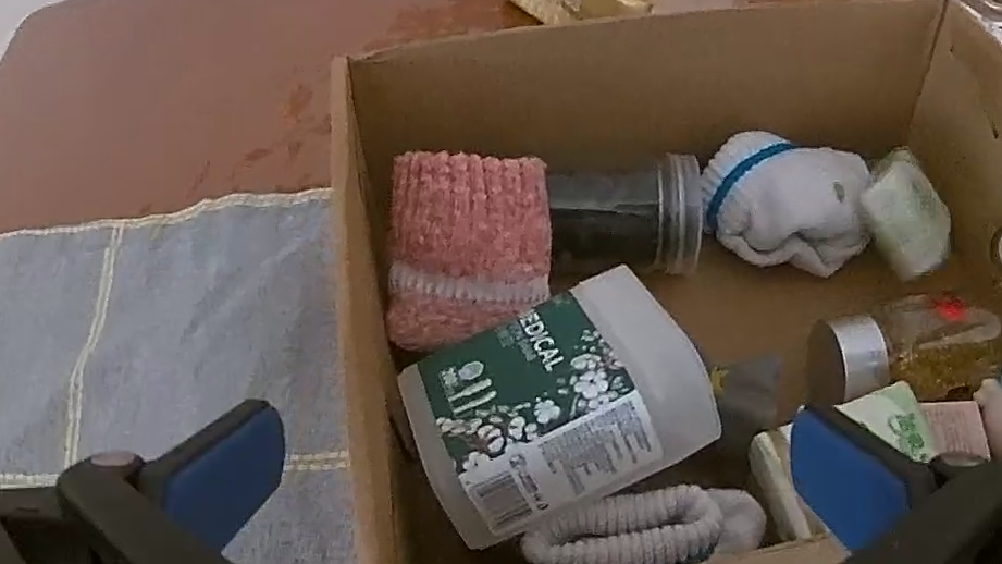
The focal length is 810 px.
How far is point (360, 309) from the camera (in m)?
0.245
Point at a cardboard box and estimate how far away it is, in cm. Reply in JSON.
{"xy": [864, 77], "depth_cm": 36.9}
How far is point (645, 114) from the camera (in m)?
0.358
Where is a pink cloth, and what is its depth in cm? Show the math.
Location: (471, 235)
Opposite edges: (388, 249), (549, 257)
Apparent size = sqrt((549 - 388)**2 + (257 - 249)**2) = 161 px
True size ~ 6.2 cm
Distance from the camera = focal length * true size / apparent size = 810 * 6.2 / 161 = 31.2 cm
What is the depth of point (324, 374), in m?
0.330
